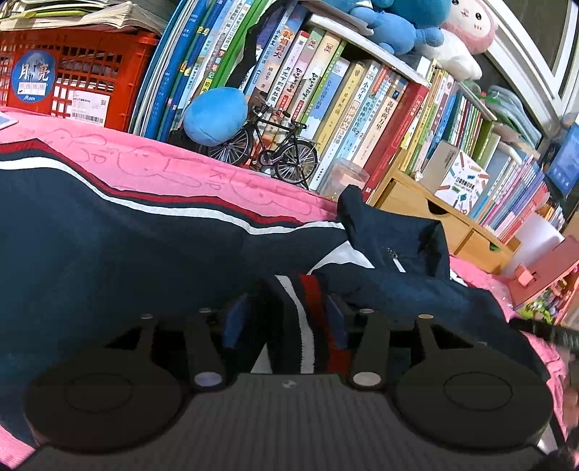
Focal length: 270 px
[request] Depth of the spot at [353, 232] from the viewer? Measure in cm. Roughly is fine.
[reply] Around 28 cm.
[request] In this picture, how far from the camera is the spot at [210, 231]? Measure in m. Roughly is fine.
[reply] Close to 0.20 m.
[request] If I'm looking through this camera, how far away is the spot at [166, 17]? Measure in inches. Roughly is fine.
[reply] Around 8 in.
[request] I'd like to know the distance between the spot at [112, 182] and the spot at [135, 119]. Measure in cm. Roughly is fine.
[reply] Close to 12 cm.
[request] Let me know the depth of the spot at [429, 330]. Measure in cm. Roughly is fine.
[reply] 8 cm or so.
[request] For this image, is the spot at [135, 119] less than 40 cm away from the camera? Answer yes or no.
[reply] yes
